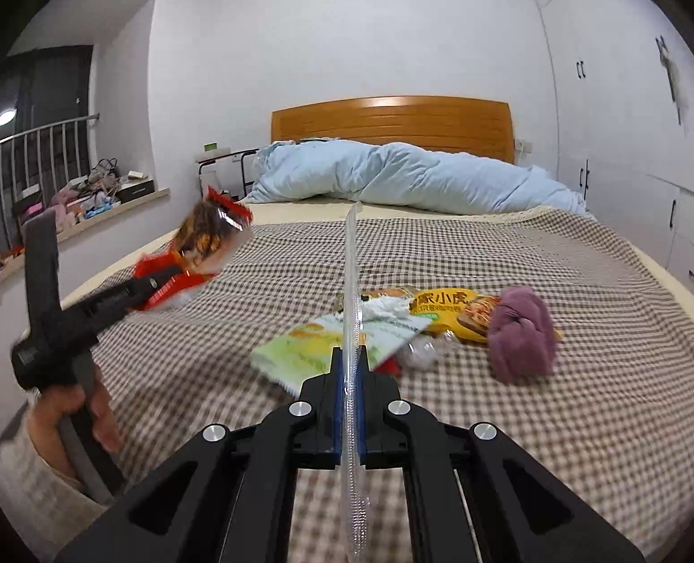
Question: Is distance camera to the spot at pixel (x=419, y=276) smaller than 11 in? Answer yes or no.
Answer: no

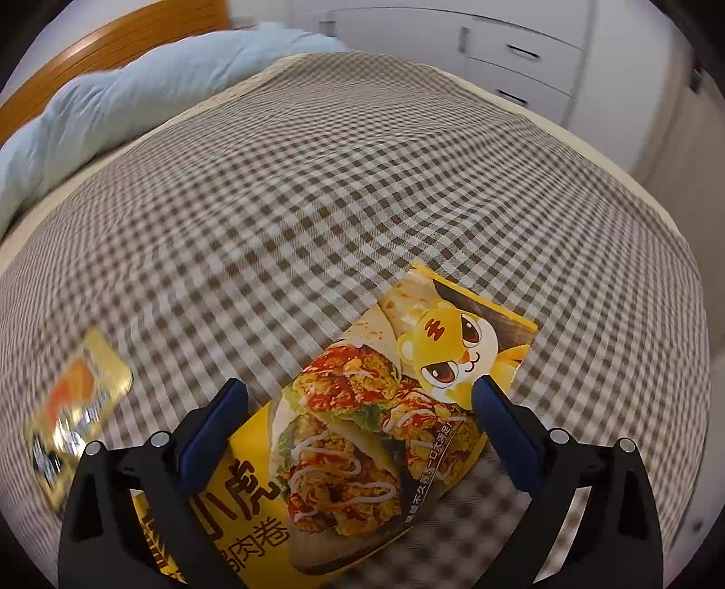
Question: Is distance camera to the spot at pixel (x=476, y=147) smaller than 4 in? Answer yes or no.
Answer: no

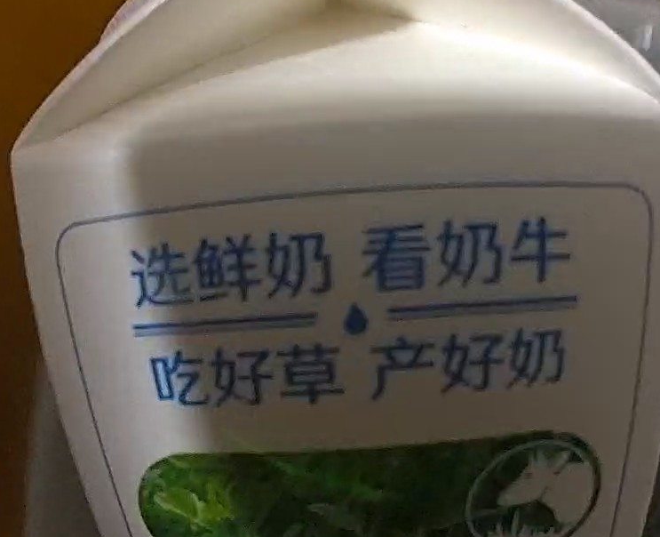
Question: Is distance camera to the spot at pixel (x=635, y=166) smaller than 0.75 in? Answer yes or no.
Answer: no

